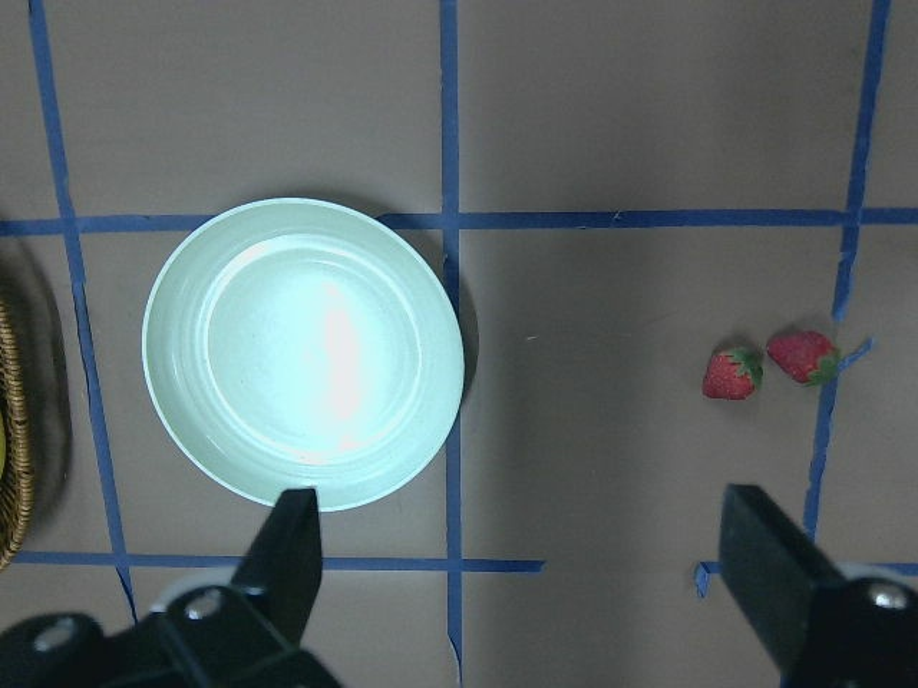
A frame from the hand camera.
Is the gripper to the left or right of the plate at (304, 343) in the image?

right

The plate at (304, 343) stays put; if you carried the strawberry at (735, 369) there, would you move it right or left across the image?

left

